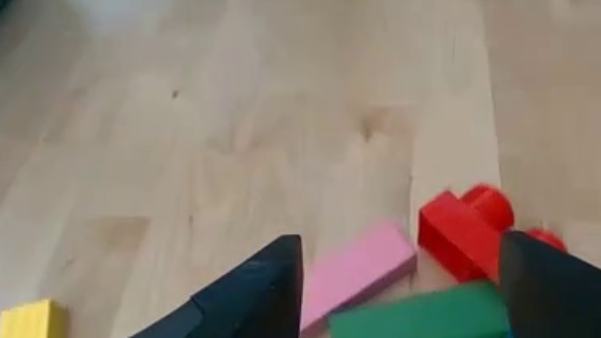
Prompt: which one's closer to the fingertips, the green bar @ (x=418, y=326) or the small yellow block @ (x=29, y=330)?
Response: the green bar

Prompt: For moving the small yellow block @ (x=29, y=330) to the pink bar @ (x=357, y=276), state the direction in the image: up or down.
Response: up

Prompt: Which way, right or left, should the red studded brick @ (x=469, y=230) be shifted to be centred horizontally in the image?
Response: left

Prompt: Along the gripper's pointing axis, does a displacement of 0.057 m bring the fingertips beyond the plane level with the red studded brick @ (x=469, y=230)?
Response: no

